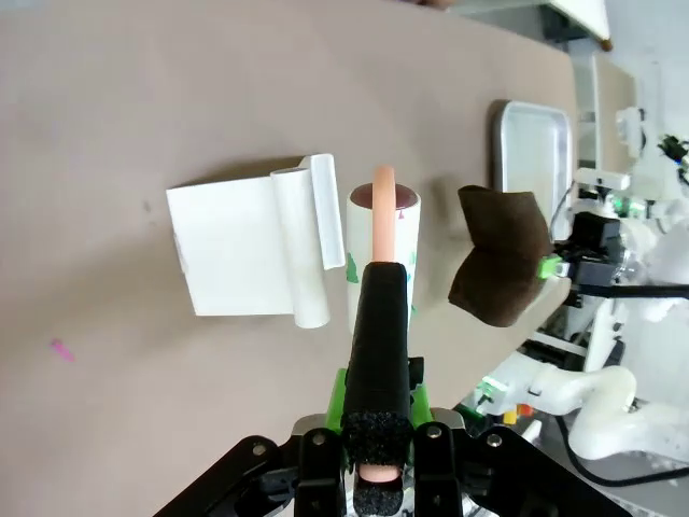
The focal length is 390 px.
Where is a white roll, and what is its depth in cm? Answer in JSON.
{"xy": [293, 187], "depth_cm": 23.3}
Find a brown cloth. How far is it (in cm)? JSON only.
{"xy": [496, 284], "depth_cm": 41.6}
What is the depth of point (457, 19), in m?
0.43
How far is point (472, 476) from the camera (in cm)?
10.2
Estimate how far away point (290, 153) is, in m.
0.32
